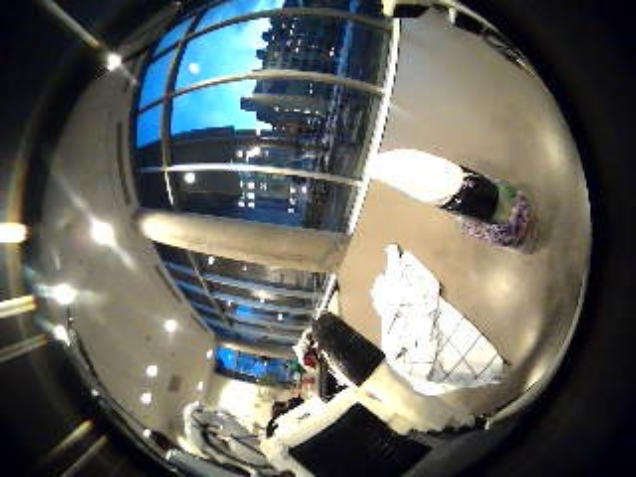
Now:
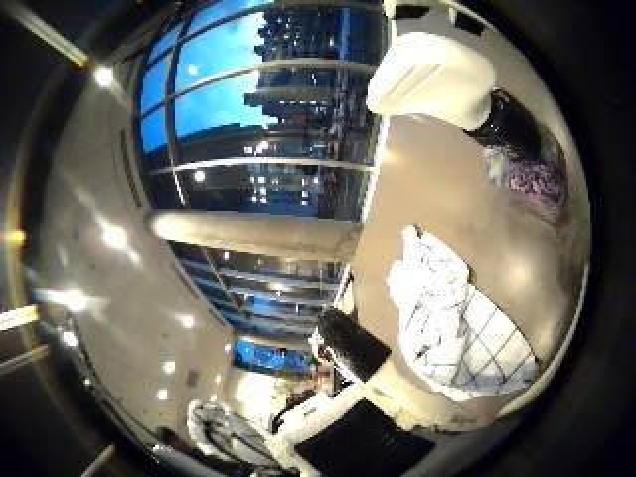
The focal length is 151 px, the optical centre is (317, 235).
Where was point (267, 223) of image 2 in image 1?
[254, 231]
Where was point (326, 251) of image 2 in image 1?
[313, 261]
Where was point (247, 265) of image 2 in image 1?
[231, 271]
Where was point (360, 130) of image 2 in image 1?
[352, 144]
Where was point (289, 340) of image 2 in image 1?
[271, 349]
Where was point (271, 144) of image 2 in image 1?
[263, 150]
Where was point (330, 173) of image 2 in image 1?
[319, 184]
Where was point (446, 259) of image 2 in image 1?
[421, 275]
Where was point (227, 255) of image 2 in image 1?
[212, 260]
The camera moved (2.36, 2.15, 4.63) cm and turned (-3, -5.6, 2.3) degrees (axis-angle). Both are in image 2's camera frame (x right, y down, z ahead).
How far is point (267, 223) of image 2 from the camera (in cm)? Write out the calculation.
Match in image 1: (254, 231)
Lens distortion: small
With the camera's turn undone = (254, 231) rotated by (3, 5.6, -2.3) degrees = (270, 226)
Shift in x = 270 - 267 = 3 px, too small to triangulate
Depth by eye: about 187.5 cm
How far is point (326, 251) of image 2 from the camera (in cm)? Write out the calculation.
Match in image 1: (313, 261)
Lens distortion: small
With the camera's turn undone = (313, 261) rotated by (3, 5.6, -2.3) degrees = (329, 253)
Shift in x = 329 - 326 = 3 px, too small to triangulate
Depth by eye: about 190.0 cm
